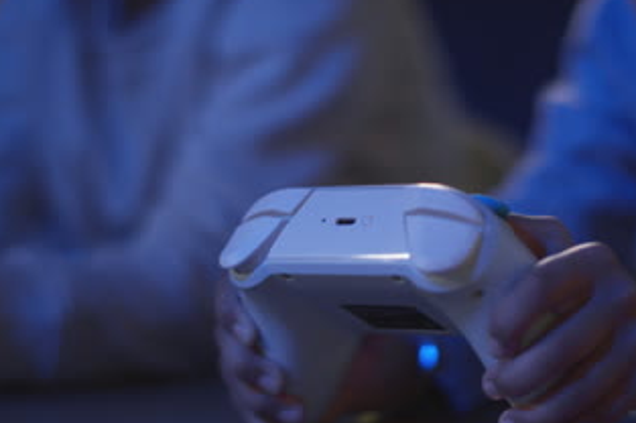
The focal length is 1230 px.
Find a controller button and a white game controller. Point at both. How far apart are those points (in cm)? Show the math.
Controller button: pixel (441, 243), depth ≈ 55.8 cm
White game controller: pixel (366, 275), depth ≈ 57.1 cm
Gap in the image plane ≈ 3.8 cm
Depth gap = 57.1 - 55.8 = 1.3 cm
Distance = √(gap in the image plane² + depth gap²) = √(3.8² + 1.3²) = 4.0 cm
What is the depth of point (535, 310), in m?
0.560
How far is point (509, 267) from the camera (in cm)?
57.0
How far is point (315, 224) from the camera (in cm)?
59.2
